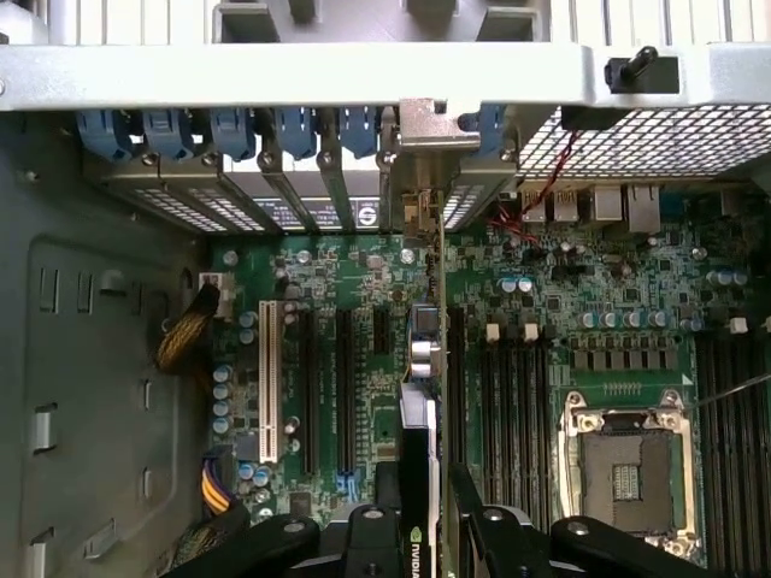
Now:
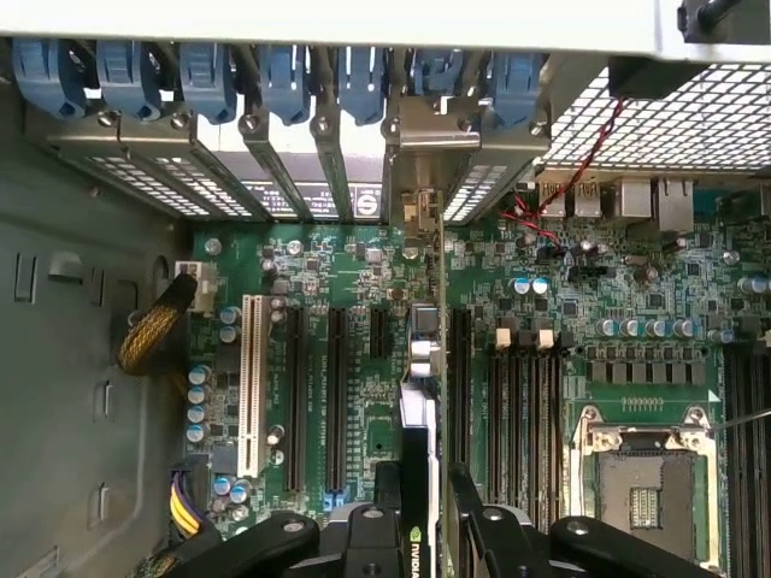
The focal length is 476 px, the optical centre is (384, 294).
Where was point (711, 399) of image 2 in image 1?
[684, 382]
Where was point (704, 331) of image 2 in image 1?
[676, 321]
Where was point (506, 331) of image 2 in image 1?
[495, 326]
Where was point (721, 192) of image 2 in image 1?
[687, 194]
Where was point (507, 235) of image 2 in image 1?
[495, 239]
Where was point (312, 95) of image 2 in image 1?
[318, 134]
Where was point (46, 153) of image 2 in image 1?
[96, 188]
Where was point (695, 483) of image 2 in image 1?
[672, 459]
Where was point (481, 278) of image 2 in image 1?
[472, 279]
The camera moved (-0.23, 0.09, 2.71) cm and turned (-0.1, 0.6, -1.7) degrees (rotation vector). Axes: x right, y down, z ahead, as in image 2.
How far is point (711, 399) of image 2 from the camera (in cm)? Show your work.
Match in image 1: (684, 382)
Lens distortion: small
Without the rotation = (684, 382) rotated by (0.1, -0.6, 1.7) degrees = (674, 389)
Shift in x = 674 - 711 = -37 px
Pixels from centre = 674 - 384 = 290 px
Depth = (focal length * move right - pixels from centre * move ahead) / shift = (476 * (-0.23) - 290 * 2.71) / (-37) = (-109.48 - 785.9) / (-37) = -895.38 / (-37) = 24.2 cm
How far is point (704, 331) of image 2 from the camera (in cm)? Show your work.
Match in image 1: (676, 321)
Lens distortion: small
Without the rotation = (676, 321) rotated by (0.1, -0.6, 1.7) degrees = (668, 329)
Shift in x = 668 - 704 = -36 px
Pixels from centre = 668 - 384 = 284 px
Depth = (focal length * move right - pixels from centre * move ahead) / shift = (476 * (-0.23) - 284 * 2.71) / (-36) = (-109.48 - 769.64) / (-36) = -879.12 / (-36) = 24.4 cm
